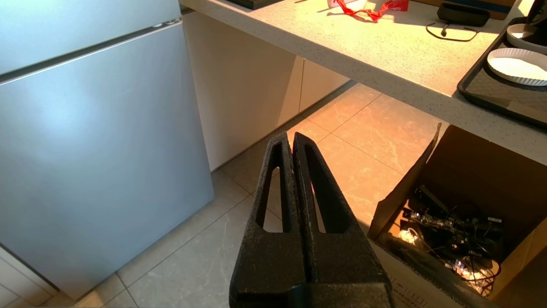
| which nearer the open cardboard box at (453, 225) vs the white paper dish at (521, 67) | the white paper dish |
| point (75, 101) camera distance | 67.4 centimetres |
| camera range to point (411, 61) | 51.4 centimetres |
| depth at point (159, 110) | 85.5 centimetres |
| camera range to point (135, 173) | 90.4 centimetres |
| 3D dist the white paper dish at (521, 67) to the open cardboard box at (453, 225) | 72.2 centimetres |
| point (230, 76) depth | 109.2 centimetres |
